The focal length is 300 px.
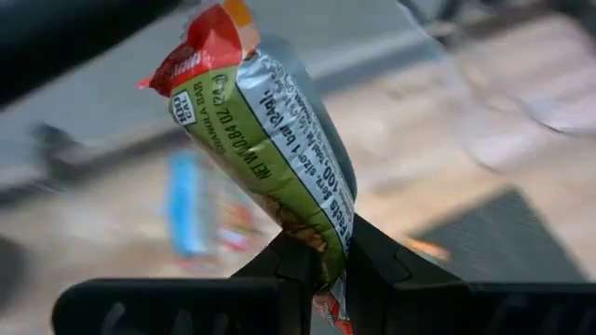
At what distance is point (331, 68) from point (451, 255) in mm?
256

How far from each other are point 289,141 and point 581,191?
16.24 inches

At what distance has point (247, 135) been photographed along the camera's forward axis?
0.063m

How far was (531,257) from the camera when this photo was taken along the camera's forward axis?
306 mm

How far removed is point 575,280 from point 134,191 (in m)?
0.474

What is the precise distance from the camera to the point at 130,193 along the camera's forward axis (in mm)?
344

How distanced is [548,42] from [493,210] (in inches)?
10.70

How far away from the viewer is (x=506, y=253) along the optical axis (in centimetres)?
30.8

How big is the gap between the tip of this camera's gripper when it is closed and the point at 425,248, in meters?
0.227

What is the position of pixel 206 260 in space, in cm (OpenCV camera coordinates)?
(-9.3, 8.9, 29.8)

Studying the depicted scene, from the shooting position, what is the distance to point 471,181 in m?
0.339

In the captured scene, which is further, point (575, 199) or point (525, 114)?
point (525, 114)

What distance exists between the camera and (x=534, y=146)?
35.4 cm

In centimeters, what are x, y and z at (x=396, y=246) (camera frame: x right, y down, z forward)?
(2.3, 1.8, 7.4)

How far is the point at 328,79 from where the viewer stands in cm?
38.1

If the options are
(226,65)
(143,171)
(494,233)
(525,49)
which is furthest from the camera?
(525,49)

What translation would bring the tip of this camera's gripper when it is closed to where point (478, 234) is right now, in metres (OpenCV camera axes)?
(0.178, 0.048, 0.207)

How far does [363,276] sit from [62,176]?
0.386 meters

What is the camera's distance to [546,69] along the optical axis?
1.296 ft

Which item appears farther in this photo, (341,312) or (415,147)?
(415,147)

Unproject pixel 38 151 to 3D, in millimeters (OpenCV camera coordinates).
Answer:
(-303, -22, 345)

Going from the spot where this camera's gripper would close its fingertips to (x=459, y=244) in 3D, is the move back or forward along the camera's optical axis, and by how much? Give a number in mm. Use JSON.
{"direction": "forward", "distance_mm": 204}

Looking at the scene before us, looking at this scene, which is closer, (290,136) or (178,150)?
(290,136)

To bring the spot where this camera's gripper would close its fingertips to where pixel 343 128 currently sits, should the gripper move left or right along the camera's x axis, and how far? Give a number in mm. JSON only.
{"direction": "right", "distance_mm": 42}

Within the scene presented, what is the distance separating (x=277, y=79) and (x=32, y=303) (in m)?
0.385

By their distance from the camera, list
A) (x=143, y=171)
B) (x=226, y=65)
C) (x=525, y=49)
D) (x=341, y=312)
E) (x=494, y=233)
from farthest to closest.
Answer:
1. (x=525, y=49)
2. (x=143, y=171)
3. (x=494, y=233)
4. (x=341, y=312)
5. (x=226, y=65)

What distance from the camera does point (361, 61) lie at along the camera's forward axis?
0.387m
